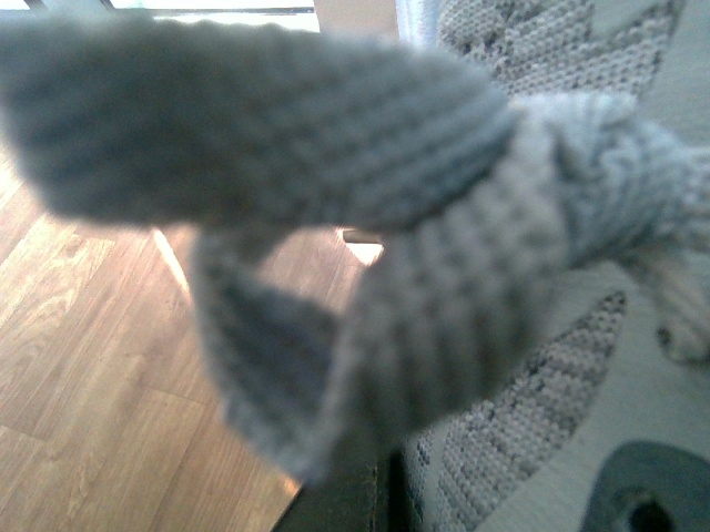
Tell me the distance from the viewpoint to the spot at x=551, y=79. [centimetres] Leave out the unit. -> 7.0
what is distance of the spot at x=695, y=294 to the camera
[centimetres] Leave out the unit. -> 5.3
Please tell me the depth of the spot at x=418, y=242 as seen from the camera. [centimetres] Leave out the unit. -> 5.4
